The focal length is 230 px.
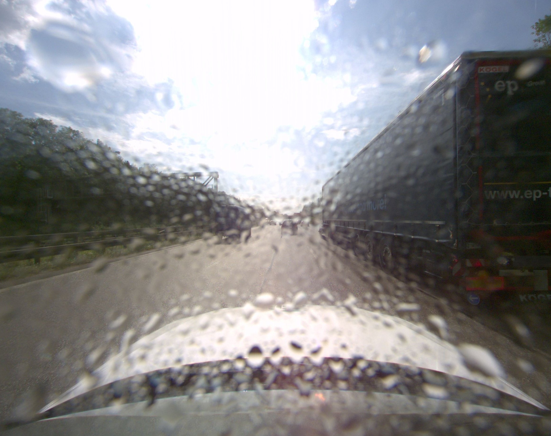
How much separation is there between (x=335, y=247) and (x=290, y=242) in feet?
13.8

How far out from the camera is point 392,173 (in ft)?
18.5

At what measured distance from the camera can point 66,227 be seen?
35126 mm

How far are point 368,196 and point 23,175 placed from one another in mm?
42964

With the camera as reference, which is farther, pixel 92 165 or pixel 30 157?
pixel 92 165

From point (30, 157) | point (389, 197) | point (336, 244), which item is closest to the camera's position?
point (389, 197)

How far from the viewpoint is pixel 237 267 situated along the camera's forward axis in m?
7.61

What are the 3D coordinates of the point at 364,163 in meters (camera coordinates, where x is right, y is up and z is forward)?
(3.02, 1.80, 7.56)

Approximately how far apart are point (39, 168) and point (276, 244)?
36.3 metres

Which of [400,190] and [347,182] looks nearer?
[400,190]

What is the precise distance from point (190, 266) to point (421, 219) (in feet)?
22.9

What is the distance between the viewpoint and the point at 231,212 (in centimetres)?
1650

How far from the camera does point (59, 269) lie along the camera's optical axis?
25.1 feet

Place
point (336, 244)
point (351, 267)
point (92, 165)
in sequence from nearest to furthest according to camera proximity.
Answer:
1. point (351, 267)
2. point (336, 244)
3. point (92, 165)

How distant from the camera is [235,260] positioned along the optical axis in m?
8.88

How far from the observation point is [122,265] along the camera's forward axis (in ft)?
27.5

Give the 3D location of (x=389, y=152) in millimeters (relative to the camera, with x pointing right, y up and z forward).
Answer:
(2911, 1644, 5686)

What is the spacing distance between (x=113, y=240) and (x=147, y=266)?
198 inches

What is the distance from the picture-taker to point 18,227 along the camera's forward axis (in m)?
29.1

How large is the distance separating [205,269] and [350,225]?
590 cm

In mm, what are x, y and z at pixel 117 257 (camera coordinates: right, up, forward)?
(-6675, -1683, 9999)

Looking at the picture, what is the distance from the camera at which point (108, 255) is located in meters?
9.80

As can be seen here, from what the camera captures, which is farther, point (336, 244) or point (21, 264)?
point (336, 244)
